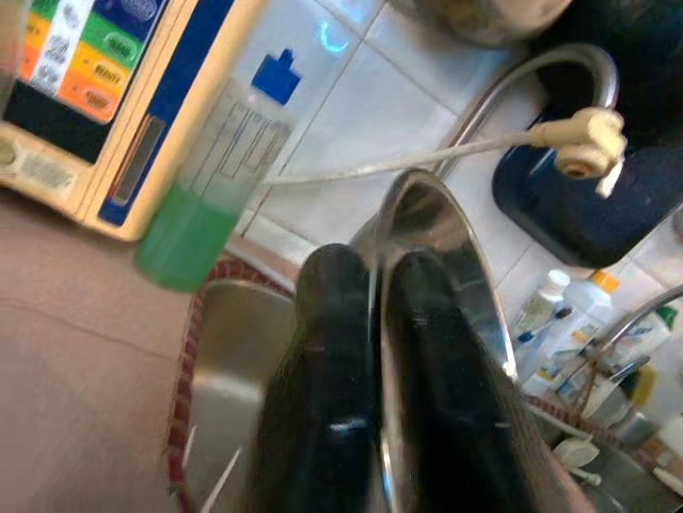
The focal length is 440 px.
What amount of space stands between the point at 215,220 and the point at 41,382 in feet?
0.52

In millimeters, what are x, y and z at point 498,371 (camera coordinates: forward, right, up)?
(68, 24, -18)

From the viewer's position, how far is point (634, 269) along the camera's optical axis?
2.344 feet

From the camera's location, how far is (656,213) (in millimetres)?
602

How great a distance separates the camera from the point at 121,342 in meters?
0.27

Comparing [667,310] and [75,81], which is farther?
[667,310]

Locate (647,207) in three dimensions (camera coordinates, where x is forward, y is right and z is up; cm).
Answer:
(59.8, 42.6, 7.1)

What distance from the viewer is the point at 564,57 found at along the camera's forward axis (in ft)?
1.41

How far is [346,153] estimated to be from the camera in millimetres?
528

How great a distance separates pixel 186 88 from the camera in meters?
0.29

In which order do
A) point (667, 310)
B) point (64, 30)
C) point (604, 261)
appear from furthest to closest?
point (667, 310)
point (604, 261)
point (64, 30)

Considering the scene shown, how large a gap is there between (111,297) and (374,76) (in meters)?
0.37

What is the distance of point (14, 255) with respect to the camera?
0.28m

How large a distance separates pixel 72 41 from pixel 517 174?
50.5 cm

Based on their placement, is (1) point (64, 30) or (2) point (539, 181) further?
(2) point (539, 181)

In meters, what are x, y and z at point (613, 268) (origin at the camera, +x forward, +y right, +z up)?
(0.701, 0.442, -0.017)

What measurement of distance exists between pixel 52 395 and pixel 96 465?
0.143ft

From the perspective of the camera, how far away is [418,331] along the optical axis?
7.1 centimetres

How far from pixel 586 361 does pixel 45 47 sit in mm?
866

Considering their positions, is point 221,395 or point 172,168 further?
point 221,395

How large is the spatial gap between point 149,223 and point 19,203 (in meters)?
0.09

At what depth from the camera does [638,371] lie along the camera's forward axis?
29.89 inches

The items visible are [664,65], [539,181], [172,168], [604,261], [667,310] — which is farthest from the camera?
[667,310]
